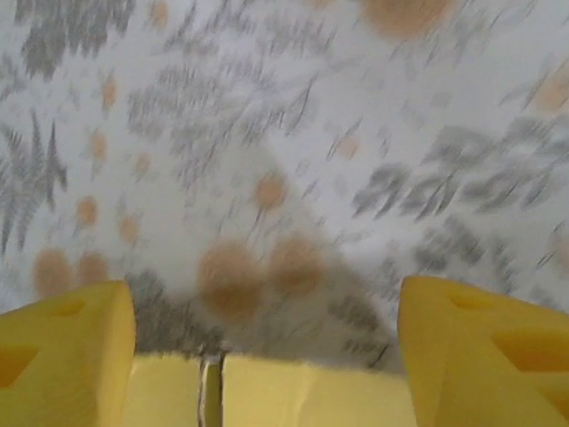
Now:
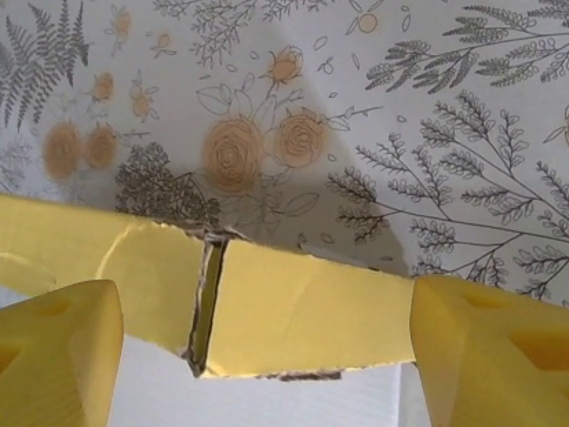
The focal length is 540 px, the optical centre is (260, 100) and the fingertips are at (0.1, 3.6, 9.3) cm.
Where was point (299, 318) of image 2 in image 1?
out of view
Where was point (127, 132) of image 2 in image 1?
[118, 260]
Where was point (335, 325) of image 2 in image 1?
out of view
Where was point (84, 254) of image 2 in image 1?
out of view
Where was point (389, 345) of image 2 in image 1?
out of view
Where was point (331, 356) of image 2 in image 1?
out of view
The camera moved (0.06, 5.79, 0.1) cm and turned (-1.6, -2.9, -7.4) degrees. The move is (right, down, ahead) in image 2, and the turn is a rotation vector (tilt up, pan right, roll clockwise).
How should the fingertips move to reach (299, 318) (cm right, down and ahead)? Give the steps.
In image 1: out of view, so can't triangulate
Depth by eye ≈ 12.4 cm
Right of the camera = (x - centre x) * depth / focal length = (299 - 260) * 12.4 / 540 = 0.9 cm
Down from the camera = (y - centre y) * depth / focal length = (318 - 100) * 12.4 / 540 = 5.0 cm
Offset = (right, down, depth) - fingertips = (0.9, 5.0, 12.4) - (0.1, 3.6, 9.3) = (0.8, 1.4, 3.1) cm
Between the fingers? no
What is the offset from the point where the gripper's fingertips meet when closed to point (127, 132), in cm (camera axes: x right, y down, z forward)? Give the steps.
In image 1: (118, 260)
Lens distortion: small
With the camera's turn undone = (118, 260) rotated by (1.6, 2.9, 7.4) degrees = (130, 224)
Disparity in y = 224 - 132 = 92 px
Pixels from centre = 224 - 100 = 124 px
Depth = (focal length * move down - pixels from centre * move ahead) / disparity = (540 * 5.79 - 124 * 0.1) / 92 = (3126.6 - 12.4) / 92 = 3114.2 / 92 = 33.9 cm
Right of the camera = (x - centre x) * depth / focal length = (127 - 260) * 33.9 / 540 = -8.3 cm
Down from the camera = (y - centre y) * depth / focal length = (132 - 100) * 33.9 / 540 = 2.0 cm
Offset = (right, down, depth) - fingertips = (-8.3, 2.0, 33.9) - (0.1, 3.6, 9.3) = (-8.4, -1.6, 24.6) cm
Between the fingers? no
